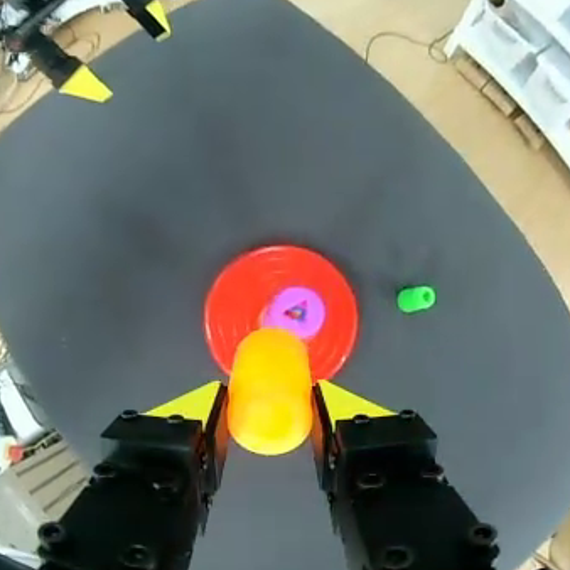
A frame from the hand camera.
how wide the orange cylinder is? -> 2.6 centimeters.
